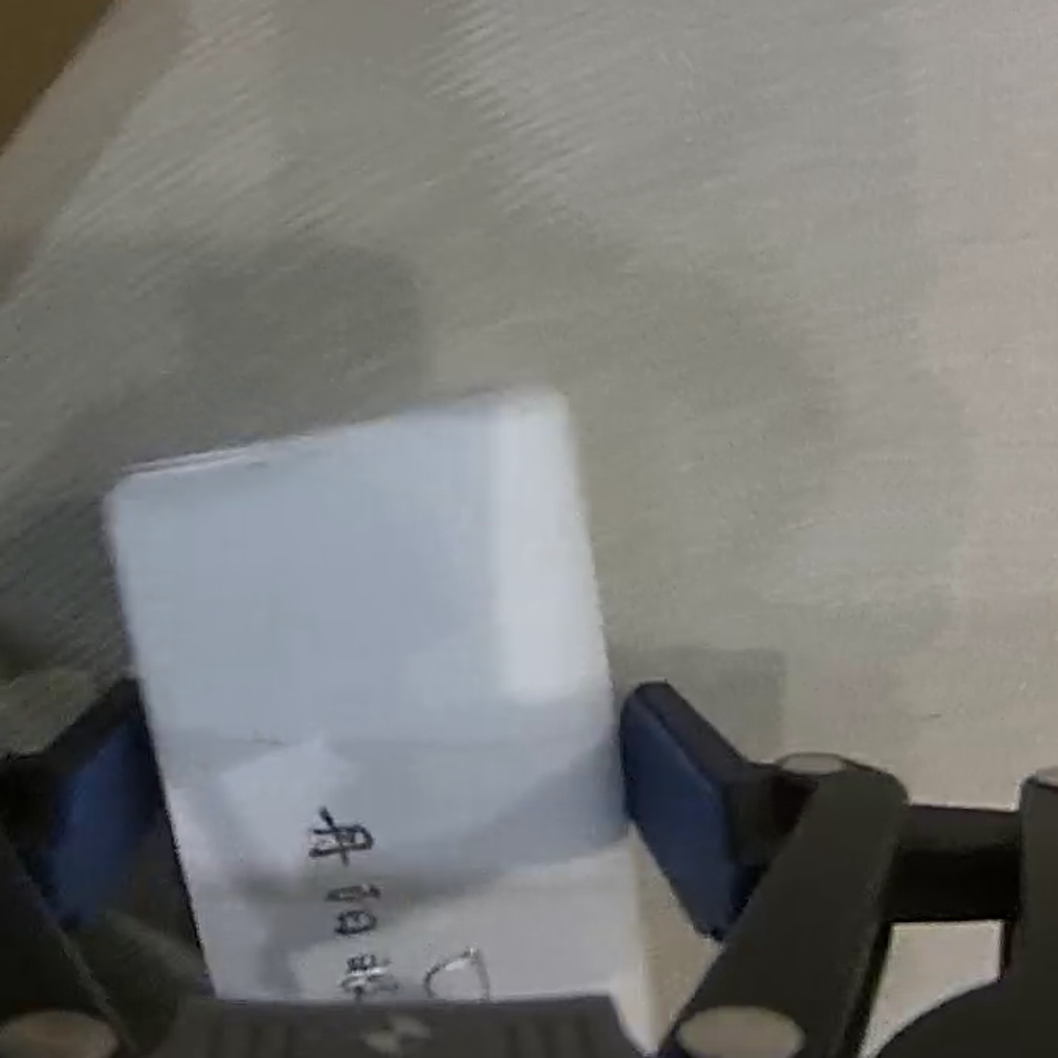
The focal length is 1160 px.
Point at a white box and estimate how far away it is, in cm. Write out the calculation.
Position in the image: (376, 627)
Endpoints: (162, 780), (616, 706)
Span in pixels = √((616 - 162)² + (780 - 706)²) = 460 px
Physical span ≈ 4.9 cm
Depth = focal length · physical span / span in pixels = 1160 · 4.9 / 460 = 12.4 cm
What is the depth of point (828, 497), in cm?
16.9
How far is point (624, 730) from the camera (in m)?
0.12
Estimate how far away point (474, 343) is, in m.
0.17
